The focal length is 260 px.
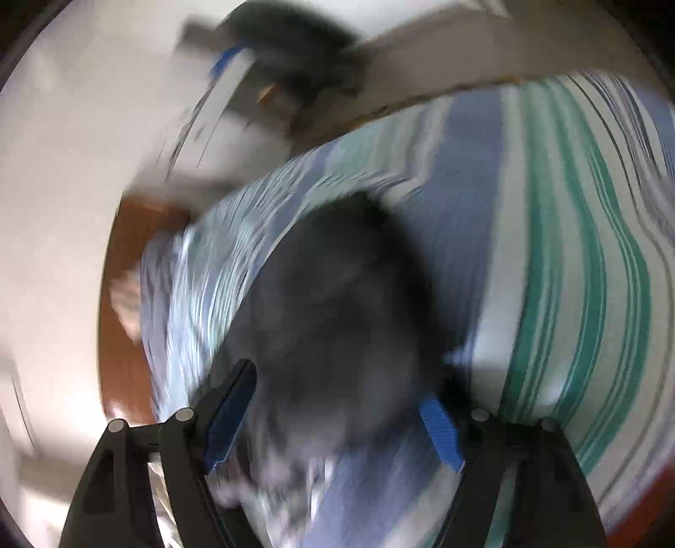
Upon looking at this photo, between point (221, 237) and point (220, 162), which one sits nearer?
point (221, 237)

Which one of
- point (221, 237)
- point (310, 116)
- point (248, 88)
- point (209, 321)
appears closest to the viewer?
point (209, 321)

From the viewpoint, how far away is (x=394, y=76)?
3.872 ft

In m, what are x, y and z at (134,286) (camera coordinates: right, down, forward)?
(-1.355, -0.029, 1.387)

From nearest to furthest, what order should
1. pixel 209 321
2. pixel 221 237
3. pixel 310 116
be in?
1. pixel 209 321
2. pixel 221 237
3. pixel 310 116

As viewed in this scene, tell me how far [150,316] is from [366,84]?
211.2cm

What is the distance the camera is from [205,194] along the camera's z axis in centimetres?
172.9

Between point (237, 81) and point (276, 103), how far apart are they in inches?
13.28

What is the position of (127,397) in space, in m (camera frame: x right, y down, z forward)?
(-1.659, 0.861, 1.461)

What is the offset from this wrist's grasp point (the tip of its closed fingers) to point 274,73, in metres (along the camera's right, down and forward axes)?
(-0.336, -1.283, 0.937)

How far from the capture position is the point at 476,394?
0.085 metres

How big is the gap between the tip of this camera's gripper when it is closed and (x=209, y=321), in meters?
0.359

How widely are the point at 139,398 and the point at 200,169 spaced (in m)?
1.789

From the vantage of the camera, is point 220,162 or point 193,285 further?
point 220,162

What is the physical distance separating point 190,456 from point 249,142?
1.799 m

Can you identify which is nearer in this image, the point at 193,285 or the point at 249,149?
the point at 193,285

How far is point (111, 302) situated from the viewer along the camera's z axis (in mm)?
1343

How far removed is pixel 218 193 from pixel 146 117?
1.004 meters

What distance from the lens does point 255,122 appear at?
4.871ft

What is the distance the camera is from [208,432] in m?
0.062

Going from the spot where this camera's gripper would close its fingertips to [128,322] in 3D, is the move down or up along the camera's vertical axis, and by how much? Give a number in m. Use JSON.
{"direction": "down", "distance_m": 0.188}

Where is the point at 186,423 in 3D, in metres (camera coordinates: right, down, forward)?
(-0.045, 0.041, 0.063)

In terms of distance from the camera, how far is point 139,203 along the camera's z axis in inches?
54.41

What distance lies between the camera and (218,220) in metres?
0.802

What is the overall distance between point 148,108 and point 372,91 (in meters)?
1.750

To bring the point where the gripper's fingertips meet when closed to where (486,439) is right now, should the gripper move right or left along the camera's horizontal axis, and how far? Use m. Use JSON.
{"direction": "right", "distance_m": 0.043}

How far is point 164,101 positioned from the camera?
1.344 meters
